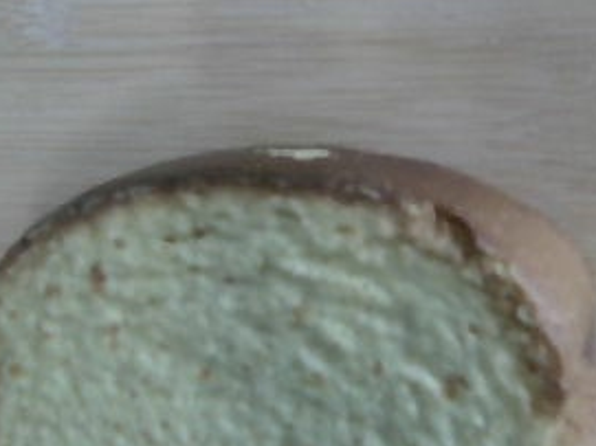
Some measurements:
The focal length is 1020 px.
The spot at pixel (586, 275) has a depth from the camera of 151 mm.
The estimated depth of the spot at pixel (133, 141) from the camera is 183 mm.
The spot at pixel (467, 229) sits 140 mm from the camera.
From where the picture was taken, the spot at pixel (278, 328) is about 152 mm away.
Seen from the camera, the spot at pixel (89, 139) lies at a depth of 186 mm.
